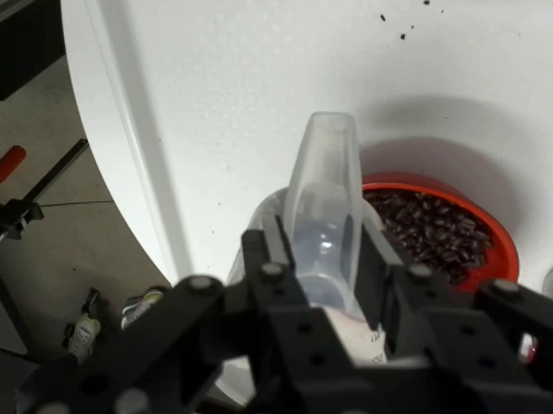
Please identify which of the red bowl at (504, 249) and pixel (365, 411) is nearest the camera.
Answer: Pixel (365, 411)
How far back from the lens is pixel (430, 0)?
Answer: 30.9 cm
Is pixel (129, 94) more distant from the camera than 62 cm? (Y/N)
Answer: N
